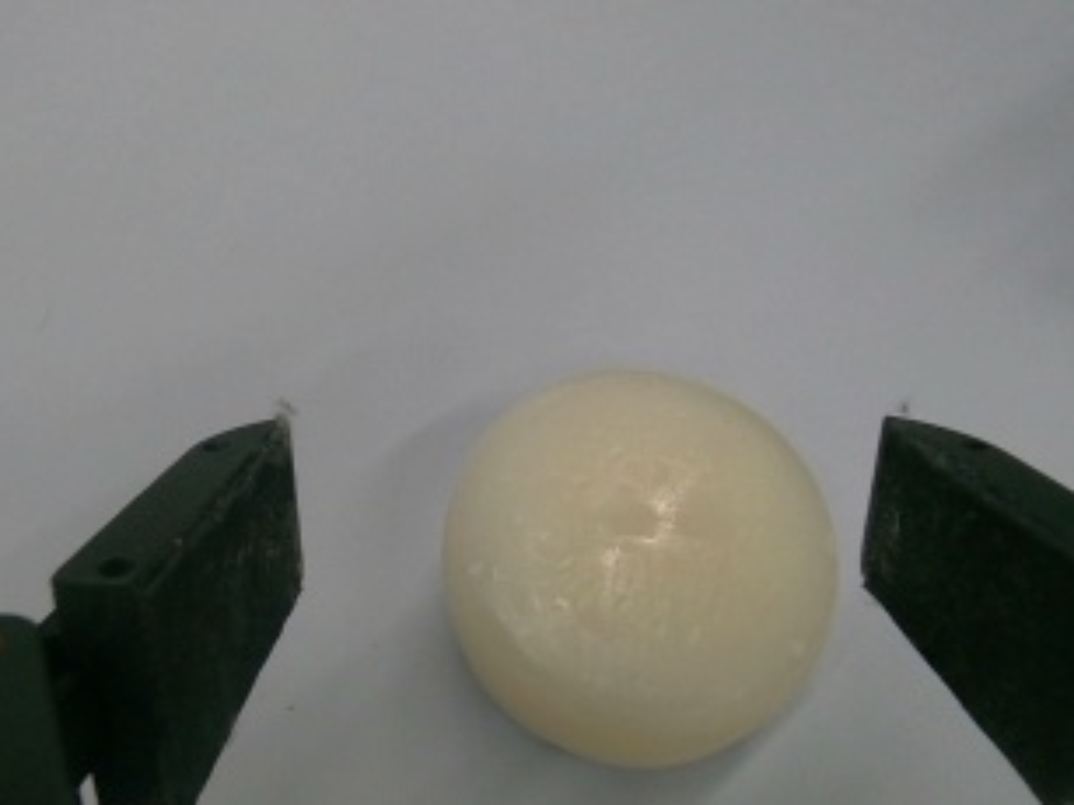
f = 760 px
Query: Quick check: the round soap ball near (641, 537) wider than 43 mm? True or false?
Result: True
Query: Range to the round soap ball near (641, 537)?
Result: Maybe 121 mm.
